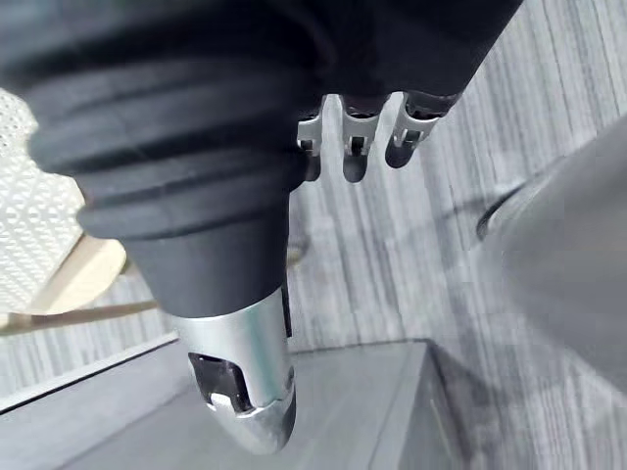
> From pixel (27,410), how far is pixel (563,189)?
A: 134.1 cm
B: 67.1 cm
B
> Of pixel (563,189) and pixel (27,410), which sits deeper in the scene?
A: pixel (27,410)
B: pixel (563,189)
A
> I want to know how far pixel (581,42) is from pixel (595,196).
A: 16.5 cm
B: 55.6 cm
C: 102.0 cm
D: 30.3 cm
B
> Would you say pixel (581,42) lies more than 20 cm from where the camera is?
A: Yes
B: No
A
